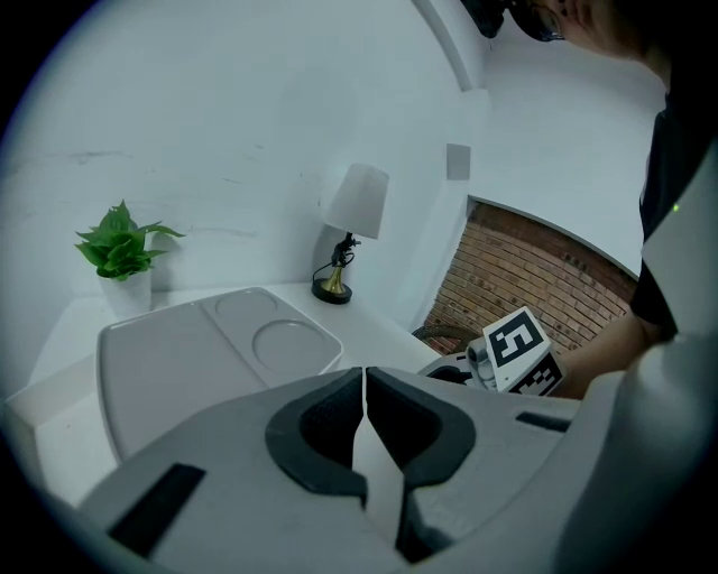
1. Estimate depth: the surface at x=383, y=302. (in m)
1.062 m
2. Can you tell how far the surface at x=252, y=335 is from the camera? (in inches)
7.1 in
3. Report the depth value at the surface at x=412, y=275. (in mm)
1150 mm
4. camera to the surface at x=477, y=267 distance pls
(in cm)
106.3 cm
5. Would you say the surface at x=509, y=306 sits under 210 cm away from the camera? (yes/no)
yes
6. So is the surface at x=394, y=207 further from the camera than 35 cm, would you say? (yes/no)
yes
